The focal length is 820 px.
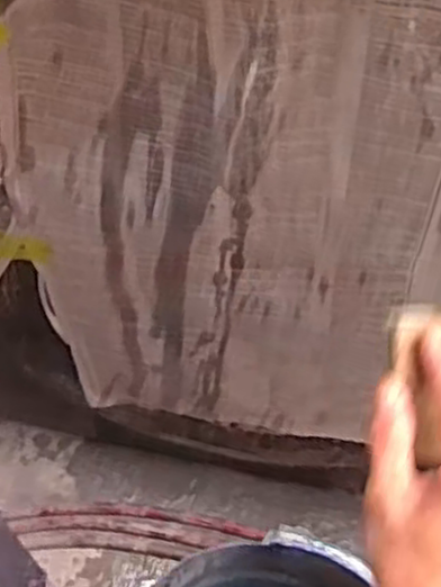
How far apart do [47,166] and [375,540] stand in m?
0.33

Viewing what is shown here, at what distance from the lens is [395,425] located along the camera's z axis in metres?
0.48

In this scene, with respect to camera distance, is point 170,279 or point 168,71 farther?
point 170,279

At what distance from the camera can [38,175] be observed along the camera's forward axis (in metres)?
0.58

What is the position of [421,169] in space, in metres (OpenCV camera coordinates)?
(0.126, -0.078, 0.522)

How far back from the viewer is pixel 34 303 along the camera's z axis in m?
0.76

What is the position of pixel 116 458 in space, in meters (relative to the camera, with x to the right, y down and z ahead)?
(-0.127, 0.201, 0.998)

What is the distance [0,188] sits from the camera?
0.60 meters

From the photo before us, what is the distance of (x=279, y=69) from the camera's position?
18.48 inches

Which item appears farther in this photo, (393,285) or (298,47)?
(393,285)

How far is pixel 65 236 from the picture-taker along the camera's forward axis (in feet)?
2.12

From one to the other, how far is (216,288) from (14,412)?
0.46 metres

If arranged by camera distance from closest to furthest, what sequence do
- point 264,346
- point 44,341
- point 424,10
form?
point 424,10 → point 264,346 → point 44,341

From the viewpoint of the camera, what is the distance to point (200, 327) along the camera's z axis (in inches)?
29.00

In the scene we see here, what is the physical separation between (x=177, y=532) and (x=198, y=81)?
604 millimetres

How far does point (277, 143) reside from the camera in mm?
523

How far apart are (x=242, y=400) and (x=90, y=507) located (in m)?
0.24

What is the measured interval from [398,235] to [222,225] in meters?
0.13

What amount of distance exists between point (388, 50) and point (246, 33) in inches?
3.02

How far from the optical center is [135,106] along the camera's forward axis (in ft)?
1.72

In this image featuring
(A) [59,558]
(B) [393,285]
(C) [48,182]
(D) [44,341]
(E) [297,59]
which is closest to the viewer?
(E) [297,59]

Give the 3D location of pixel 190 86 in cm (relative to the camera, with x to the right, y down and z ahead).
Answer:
(-1.8, -12.6, 49.8)

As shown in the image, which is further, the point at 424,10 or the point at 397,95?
the point at 397,95
